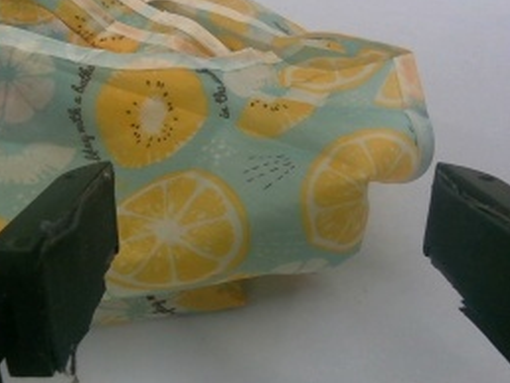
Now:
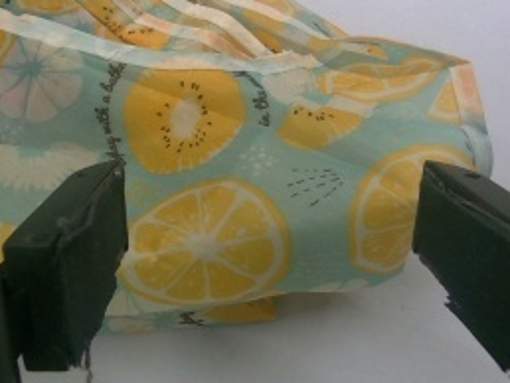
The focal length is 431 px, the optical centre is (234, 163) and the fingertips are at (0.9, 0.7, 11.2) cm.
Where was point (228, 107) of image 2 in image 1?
[191, 103]
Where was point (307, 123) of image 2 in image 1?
[263, 114]
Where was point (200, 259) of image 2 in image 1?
[164, 243]
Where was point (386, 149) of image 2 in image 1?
[335, 135]
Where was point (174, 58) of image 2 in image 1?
[140, 59]
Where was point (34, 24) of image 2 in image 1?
[8, 32]
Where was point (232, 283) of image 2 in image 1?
[196, 265]
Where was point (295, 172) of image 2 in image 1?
[251, 160]
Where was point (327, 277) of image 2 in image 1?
[286, 257]
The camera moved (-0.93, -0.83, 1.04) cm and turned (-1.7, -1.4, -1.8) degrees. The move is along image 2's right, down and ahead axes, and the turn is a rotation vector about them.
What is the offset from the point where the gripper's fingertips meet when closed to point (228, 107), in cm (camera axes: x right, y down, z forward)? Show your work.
Match in image 1: (191, 103)
Lens distortion: small
Corrected for the turn = (191, 103) rotated by (1.7, 1.4, 1.8) degrees = (204, 89)
Parallax in x = 204 - 228 = -24 px
Pixels from centre = 204 - 234 = -30 px
Depth = (focal length · move right - pixels from centre · move ahead) / parallax = (431 · (-0.93) - (-30) · 1.04) / (-24) = (-400.83 - (-31.2)) / (-24) = -369.63 / (-24) = 15.4 cm
Right of the camera = (x - centre x) · depth / focal length = (228 - 234) · 15.4 / 431 = -0.2 cm
Down from the camera = (y - centre y) · depth / focal length = (107 - 163) · 15.4 / 431 = -2.0 cm
Offset = (right, down, depth) - fingertips = (-0.2, -2.0, 15.4) - (0.9, 0.7, 11.2) = (-1.1, -2.7, 4.2) cm
If I closed now, would that point be between the fingertips? no
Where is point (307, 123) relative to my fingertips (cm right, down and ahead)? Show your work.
Match in image 1: (263, 114)
Lens distortion: small
Corrected for the turn = (263, 114) rotated by (1.7, 1.4, 1.8) degrees = (275, 102)
Parallax in x = 275 - 307 = -32 px
Pixels from centre = 275 - 234 = 41 px
Depth = (focal length · move right - pixels from centre · move ahead) / parallax = (431 · (-0.93) - 41 · 1.04) / (-32) = (-400.83 - 42.64) / (-32) = -443.47 / (-32) = 13.9 cm
Right of the camera = (x - centre x) · depth / focal length = (307 - 234) · 13.9 / 431 = 2.4 cm
Down from the camera = (y - centre y) · depth / focal length = (123 - 163) · 13.9 / 431 = -1.3 cm
Offset = (right, down, depth) - fingertips = (2.4, -1.3, 13.9) - (0.9, 0.7, 11.2) = (1.5, -2.0, 2.7) cm
If I closed now, would that point be between the fingertips? no
